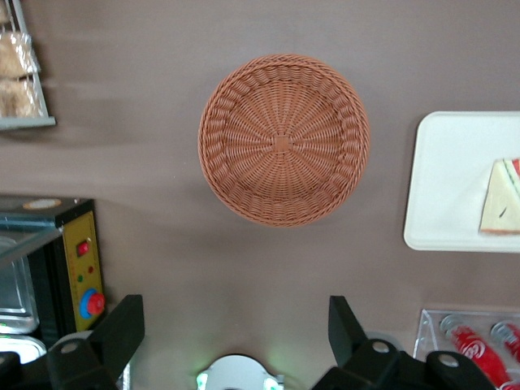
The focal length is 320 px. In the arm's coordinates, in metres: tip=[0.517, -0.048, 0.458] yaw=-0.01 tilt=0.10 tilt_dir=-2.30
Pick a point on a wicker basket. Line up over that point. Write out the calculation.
Wicker basket: at (284, 133)
Spot straight below the gripper: (269, 170)
Gap right in the image ≈ 0.028 m
Gap up in the image ≈ 0.069 m
Image right, in the arm's axes = (cos(yaw), sin(yaw)) = (cos(-0.01), sin(-0.01)) = (1.000, -0.010)
Image up, in the arm's axes = (-sin(yaw), cos(yaw)) = (0.010, 1.000)
Move = gap right * image right + gap up * image up = 0.028 * (1.000, -0.010) + 0.069 * (0.010, 1.000) = (0.029, 0.069) m
Goal = tip + move = (0.517, -0.048) + (0.029, 0.069) = (0.546, 0.021) m
Length of the move = sqrt(0.029^2 + 0.069^2) = 0.075 m
Lined up before moving (within 0.02 m)? 0.075 >= 0.02, so no
